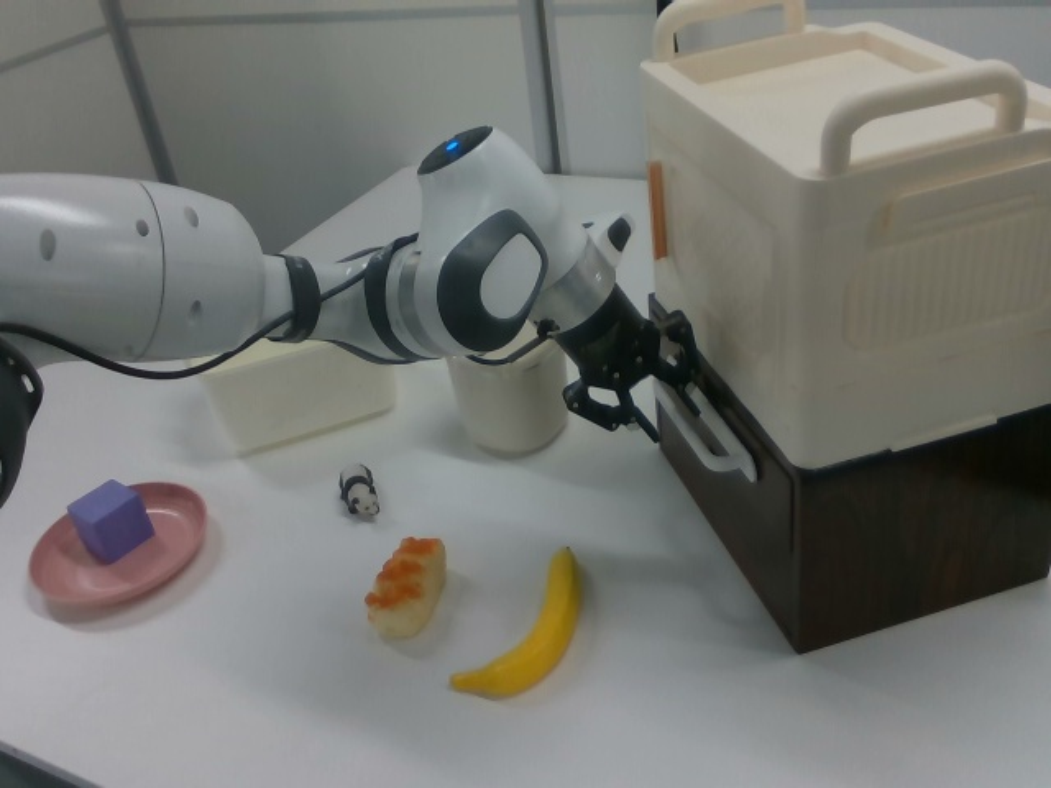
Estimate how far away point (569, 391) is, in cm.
93.4
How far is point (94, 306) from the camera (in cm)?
54.2
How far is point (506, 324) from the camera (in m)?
0.748
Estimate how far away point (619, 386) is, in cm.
91.2
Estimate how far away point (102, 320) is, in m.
0.550
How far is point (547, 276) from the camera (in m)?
0.807
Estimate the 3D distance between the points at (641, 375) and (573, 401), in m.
0.066
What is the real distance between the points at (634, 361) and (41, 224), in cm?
51.8
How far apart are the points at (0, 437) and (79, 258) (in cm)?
10.4
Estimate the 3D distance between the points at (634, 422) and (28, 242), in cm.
56.9
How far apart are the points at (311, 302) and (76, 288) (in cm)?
24.8
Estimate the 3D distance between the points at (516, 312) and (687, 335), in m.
0.216
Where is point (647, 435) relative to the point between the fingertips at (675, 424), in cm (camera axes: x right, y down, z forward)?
-2.8, 1.1, -0.7
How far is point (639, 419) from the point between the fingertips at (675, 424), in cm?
4.4
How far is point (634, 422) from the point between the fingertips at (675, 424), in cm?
5.0
